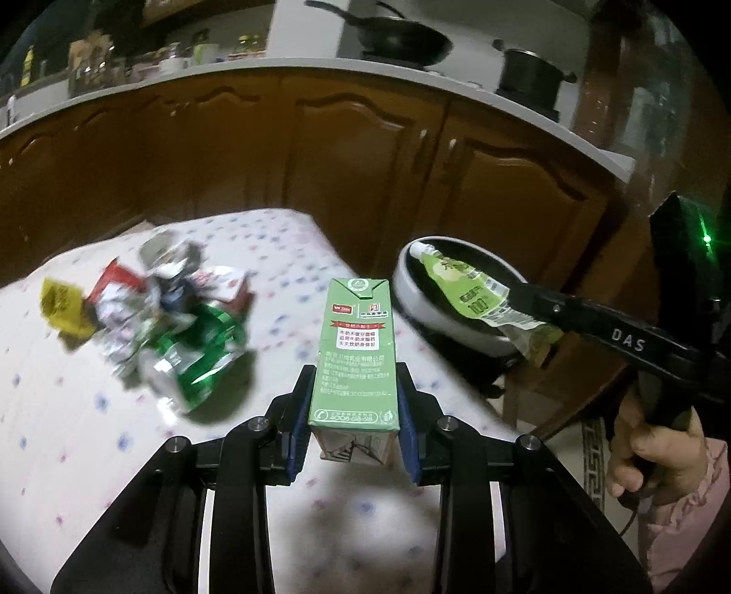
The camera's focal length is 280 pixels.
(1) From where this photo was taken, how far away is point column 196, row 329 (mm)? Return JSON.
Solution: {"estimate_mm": 188}
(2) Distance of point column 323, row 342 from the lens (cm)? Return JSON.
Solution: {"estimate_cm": 11.5}
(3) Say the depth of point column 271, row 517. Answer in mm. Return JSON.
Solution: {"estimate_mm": 130}
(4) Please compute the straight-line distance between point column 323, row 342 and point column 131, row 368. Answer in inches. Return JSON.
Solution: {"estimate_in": 6.7}
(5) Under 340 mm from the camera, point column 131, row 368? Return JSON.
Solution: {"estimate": true}
